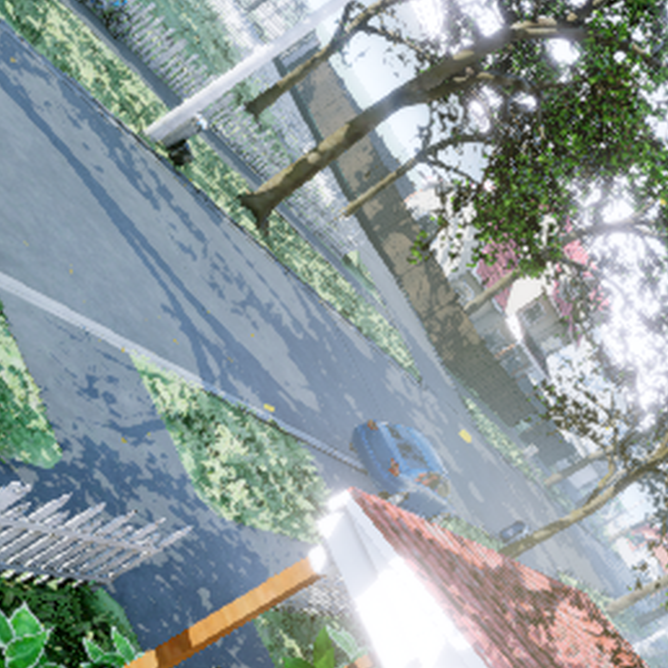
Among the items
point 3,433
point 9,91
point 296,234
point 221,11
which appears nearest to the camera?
point 3,433

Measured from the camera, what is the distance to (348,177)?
159ft

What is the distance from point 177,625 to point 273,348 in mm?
10155

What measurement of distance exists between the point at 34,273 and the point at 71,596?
533cm

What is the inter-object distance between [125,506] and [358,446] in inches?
348

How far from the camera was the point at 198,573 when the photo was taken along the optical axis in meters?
10.3

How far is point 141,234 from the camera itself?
1639 centimetres

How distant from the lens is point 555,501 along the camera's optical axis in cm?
5270

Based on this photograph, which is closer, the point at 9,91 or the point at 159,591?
the point at 159,591

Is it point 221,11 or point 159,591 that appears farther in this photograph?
point 221,11

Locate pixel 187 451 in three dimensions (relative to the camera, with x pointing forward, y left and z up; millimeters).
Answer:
(12303, 1952, -1757)

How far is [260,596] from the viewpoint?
209 inches

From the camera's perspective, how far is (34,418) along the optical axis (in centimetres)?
982

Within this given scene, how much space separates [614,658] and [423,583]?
5220 mm

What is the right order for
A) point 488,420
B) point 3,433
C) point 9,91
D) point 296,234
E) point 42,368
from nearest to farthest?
point 3,433, point 42,368, point 9,91, point 296,234, point 488,420

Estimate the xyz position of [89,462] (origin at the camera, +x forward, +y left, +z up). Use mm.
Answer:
(10049, 2632, -1545)

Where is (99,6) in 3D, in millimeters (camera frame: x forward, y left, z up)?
(21973, 4674, 6695)

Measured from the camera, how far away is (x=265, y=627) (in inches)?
421

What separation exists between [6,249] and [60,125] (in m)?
4.98

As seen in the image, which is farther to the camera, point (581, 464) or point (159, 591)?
point (581, 464)

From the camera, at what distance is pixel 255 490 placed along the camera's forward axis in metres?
13.3

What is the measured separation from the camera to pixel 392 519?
526cm

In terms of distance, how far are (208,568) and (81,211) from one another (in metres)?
6.59
